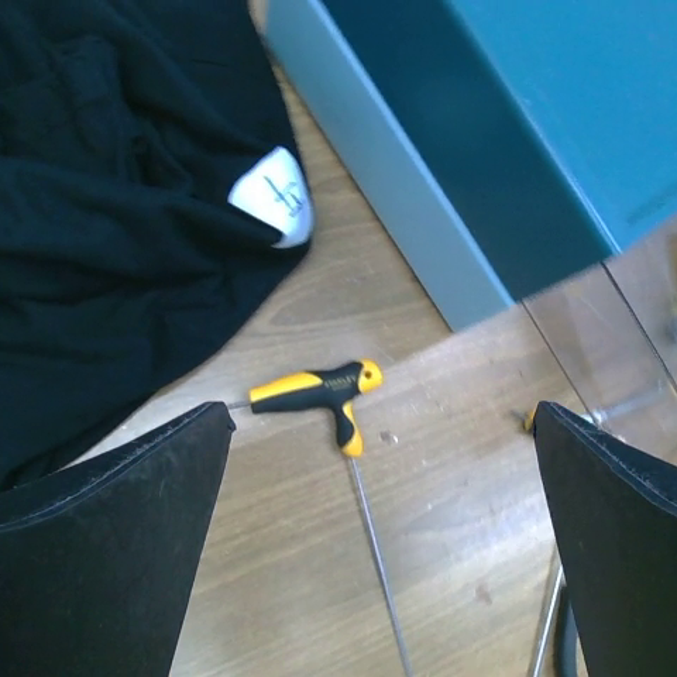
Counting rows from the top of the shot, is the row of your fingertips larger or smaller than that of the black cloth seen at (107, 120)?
The row number is larger for the fingertips.
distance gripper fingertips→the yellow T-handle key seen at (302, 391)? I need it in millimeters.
Looks like 173 mm.
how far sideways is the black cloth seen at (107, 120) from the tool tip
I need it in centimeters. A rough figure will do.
My estimate is 13 cm to the left.
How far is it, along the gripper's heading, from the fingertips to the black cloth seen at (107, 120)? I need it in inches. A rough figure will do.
7 in more.
